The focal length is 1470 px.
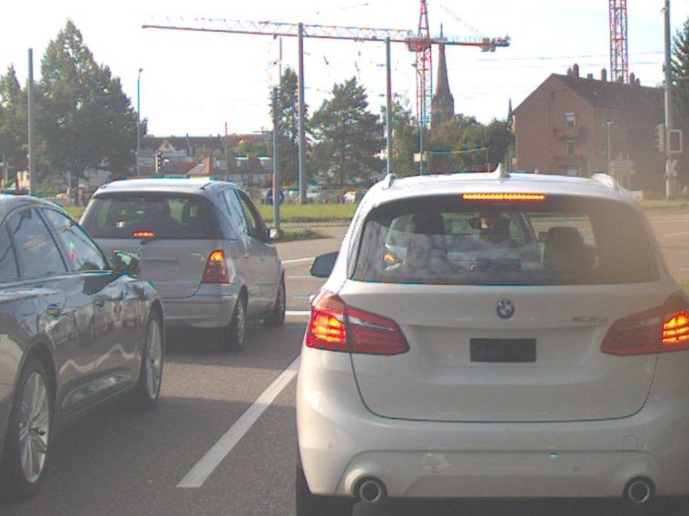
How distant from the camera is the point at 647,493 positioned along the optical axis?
5.75 m

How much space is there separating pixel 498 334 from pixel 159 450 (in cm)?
341

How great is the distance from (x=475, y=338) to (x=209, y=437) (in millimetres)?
3642

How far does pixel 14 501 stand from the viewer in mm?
7261

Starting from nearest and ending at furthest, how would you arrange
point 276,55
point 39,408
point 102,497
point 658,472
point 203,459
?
point 658,472 < point 39,408 < point 102,497 < point 203,459 < point 276,55

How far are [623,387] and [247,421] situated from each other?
4.43 m

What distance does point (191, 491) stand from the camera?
24.9 ft

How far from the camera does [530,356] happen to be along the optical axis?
19.3ft

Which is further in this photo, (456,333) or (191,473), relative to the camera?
(191,473)

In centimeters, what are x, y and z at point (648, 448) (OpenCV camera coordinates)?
(120, 72, 573)

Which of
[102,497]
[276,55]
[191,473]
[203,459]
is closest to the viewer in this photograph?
[102,497]

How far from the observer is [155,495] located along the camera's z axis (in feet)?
24.4

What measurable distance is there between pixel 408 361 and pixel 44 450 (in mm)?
2515

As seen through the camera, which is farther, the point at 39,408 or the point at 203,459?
the point at 203,459

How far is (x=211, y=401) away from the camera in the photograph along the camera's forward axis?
1071 centimetres

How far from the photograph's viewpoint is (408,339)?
5880mm

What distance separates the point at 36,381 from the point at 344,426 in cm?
205

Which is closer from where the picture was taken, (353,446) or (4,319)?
(353,446)

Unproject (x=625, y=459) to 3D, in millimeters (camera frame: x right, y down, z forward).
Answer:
(1103, 757, 5727)

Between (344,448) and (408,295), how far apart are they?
63 cm

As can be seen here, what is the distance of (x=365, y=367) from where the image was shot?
19.3 ft

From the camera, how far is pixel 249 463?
27.2 ft

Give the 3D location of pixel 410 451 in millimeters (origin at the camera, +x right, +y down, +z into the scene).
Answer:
(260, 719, 5783)
